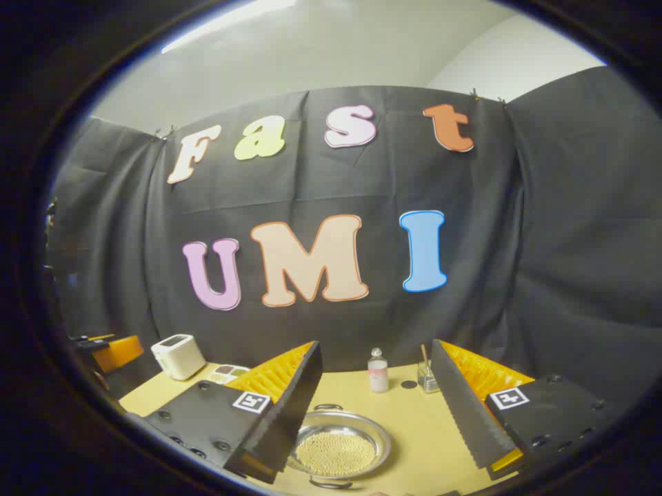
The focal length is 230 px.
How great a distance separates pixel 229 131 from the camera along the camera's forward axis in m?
0.864

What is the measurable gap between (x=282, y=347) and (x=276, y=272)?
1.093 ft

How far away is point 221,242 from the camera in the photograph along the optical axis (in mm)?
803

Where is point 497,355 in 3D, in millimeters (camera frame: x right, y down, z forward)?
(717, 561, 669)

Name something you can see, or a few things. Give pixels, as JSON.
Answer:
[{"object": "tabletop", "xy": [417, 428]}]

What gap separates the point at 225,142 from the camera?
859mm

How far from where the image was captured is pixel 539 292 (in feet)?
1.773

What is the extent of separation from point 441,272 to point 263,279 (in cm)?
67.1

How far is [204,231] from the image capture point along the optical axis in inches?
32.35

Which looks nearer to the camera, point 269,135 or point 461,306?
point 461,306

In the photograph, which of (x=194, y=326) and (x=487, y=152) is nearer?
(x=487, y=152)

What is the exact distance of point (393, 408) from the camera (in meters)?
0.473

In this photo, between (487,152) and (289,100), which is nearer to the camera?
(487,152)

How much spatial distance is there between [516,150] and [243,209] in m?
1.197

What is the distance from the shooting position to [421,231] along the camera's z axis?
76.3 cm

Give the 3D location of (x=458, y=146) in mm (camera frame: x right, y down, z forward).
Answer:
(504, -493, 716)

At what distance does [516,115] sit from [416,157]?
58.5 cm

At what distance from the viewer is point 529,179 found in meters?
0.582
